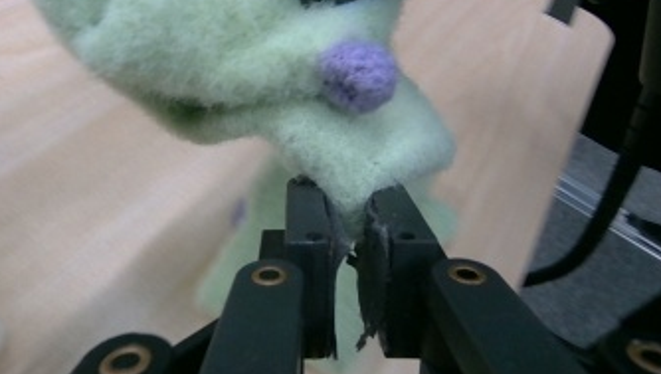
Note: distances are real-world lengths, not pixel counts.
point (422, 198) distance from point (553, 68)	17.0 cm
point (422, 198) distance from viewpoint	20.7 cm
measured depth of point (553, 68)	30.1 cm
